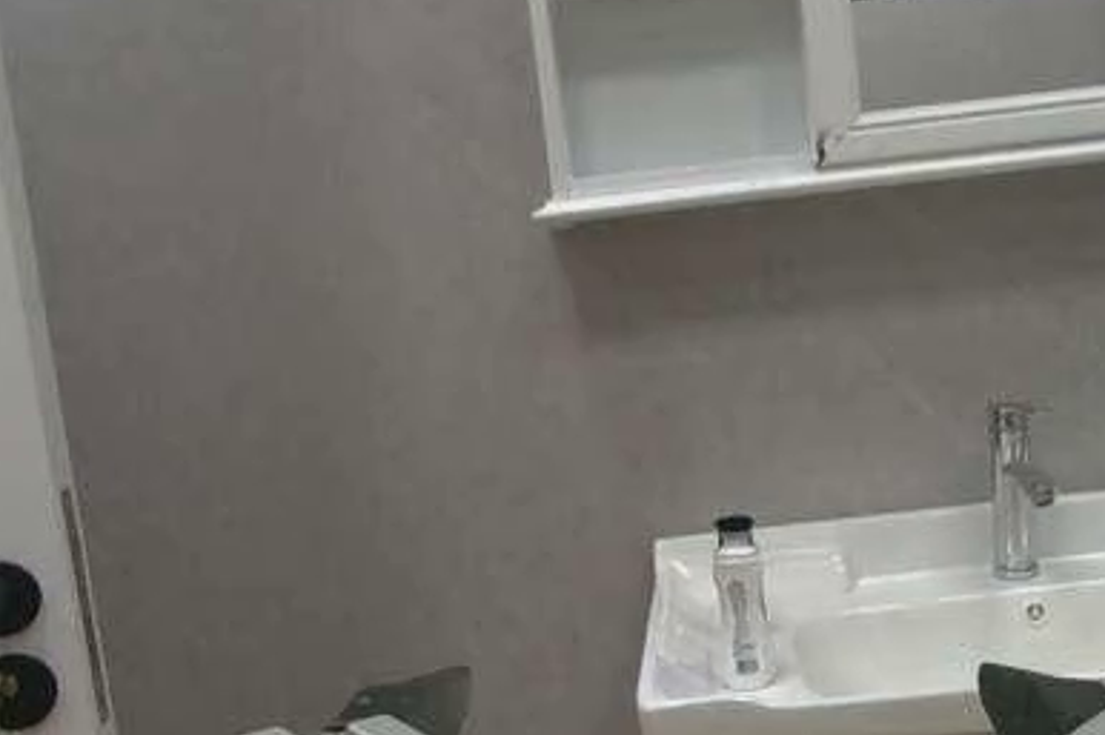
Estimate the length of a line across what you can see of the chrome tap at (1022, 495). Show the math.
True span: about 19.2 cm
Opposite edges: (1020, 404), (1025, 575)
Span in pixels = sqrt((1025 - 1020)^2 + (575 - 404)^2) = 171 px
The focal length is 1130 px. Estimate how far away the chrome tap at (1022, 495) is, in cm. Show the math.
Distance from the camera = focal length * true span / span in pixels = 1130 * 19.2 / 171 = 126.9 cm
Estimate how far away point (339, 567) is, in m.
1.339
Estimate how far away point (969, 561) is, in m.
1.286
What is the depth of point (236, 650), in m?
1.355
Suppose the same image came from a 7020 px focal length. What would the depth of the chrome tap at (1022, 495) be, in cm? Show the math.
Distance from the camera = focal length * true span / span in pixels = 7020 * 19.2 / 171 = 788.2 cm
